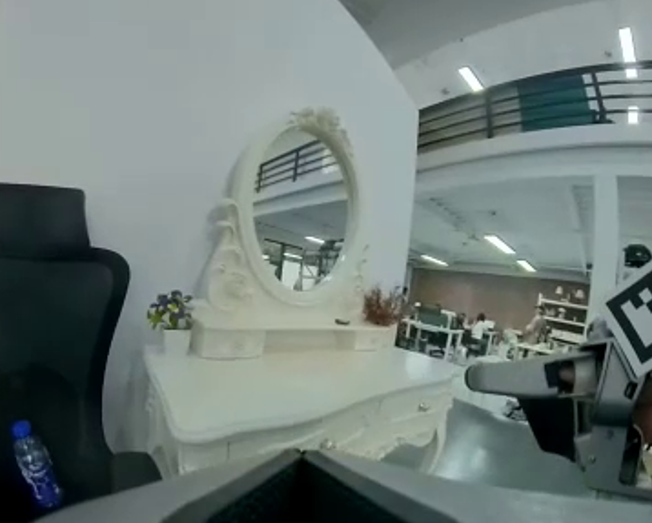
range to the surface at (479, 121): 295cm
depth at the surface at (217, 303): 72cm
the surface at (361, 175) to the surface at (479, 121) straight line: 280cm
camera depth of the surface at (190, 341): 60cm
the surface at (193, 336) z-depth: 60cm
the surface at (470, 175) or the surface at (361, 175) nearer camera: the surface at (361, 175)
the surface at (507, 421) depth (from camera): 234cm
